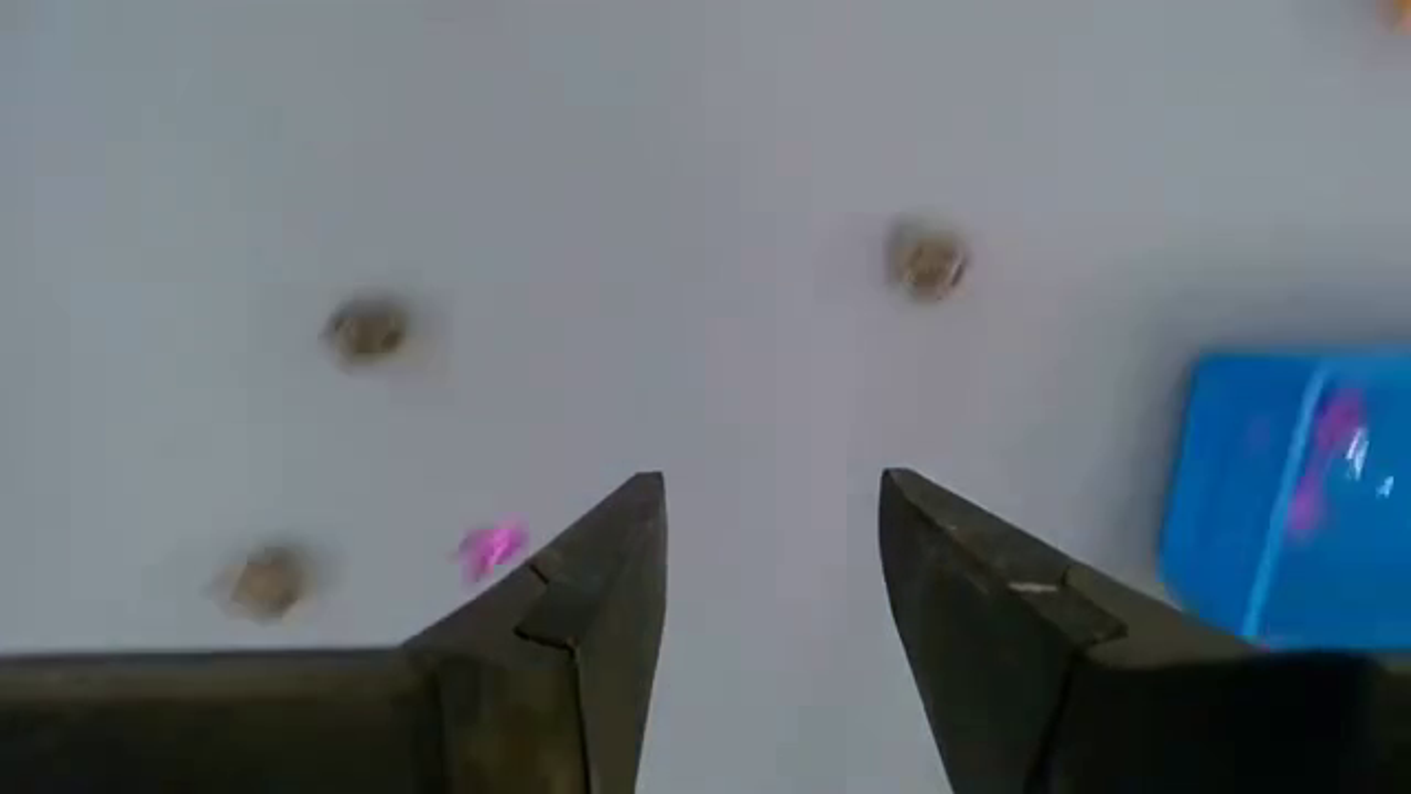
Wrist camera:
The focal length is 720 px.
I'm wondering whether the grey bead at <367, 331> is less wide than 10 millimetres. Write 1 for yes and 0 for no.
0
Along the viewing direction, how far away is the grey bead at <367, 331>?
218 millimetres
